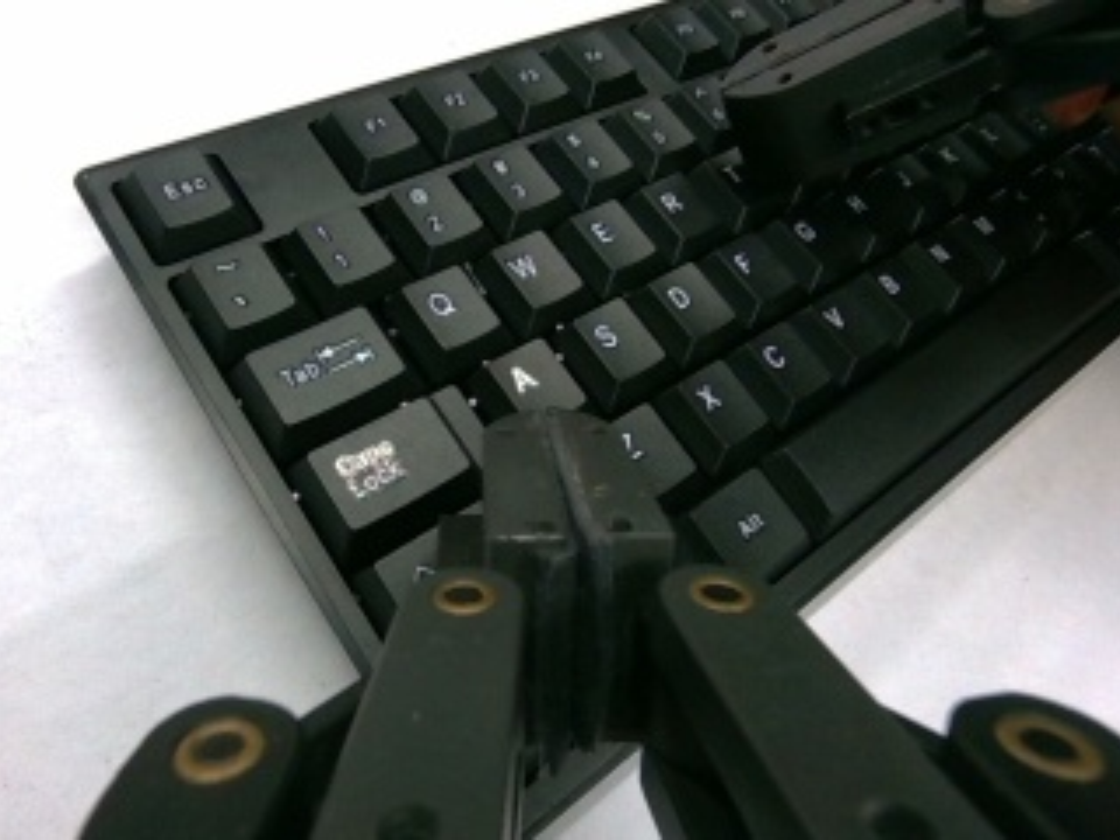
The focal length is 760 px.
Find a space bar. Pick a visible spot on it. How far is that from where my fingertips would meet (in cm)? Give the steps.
Where the fingertips would meet: at (547, 471), depth ~ 11.4 cm
Space bar: at (855, 449), depth ~ 13.9 cm
Ahead = object depth - fingertip depth = 13.9 - 11.4 = 2.5 cm
Right of the fingertips ~ 5.9 cm
Down from the fingertips ~ -0.2 cm
Total distance = sqrt(ahead**2 + right**2 + down**2) = sqrt(2.5**2 + 5.9**2 + (-0.2)**2) = 6.4 cm
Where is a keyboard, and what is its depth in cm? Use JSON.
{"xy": [484, 239], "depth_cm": 14.1}
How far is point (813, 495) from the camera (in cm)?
13.2
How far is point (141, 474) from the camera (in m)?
0.13
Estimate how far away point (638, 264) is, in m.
0.14
